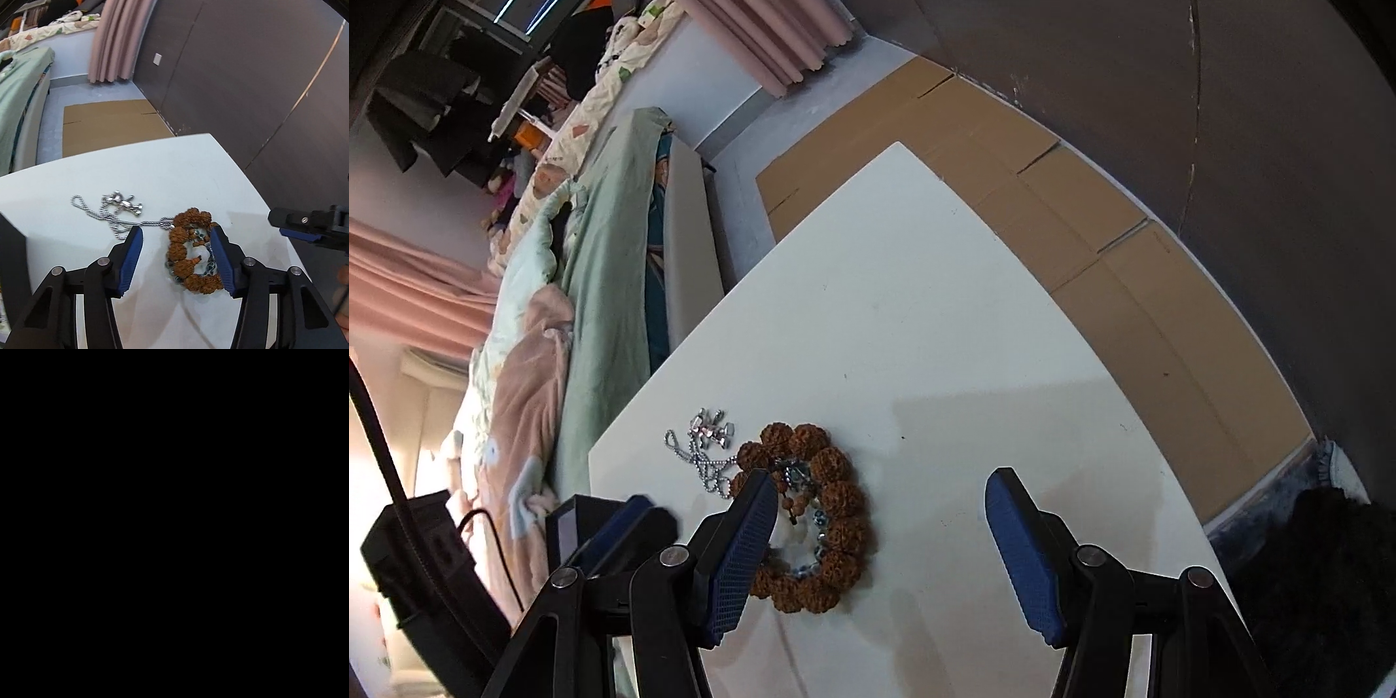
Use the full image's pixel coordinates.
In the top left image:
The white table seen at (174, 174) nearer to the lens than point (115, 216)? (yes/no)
no

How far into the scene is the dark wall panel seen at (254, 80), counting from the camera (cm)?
51.9

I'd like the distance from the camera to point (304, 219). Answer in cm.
10.3

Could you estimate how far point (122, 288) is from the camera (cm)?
6.1

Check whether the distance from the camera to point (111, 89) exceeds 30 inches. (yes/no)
yes

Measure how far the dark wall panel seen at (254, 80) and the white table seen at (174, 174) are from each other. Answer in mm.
567

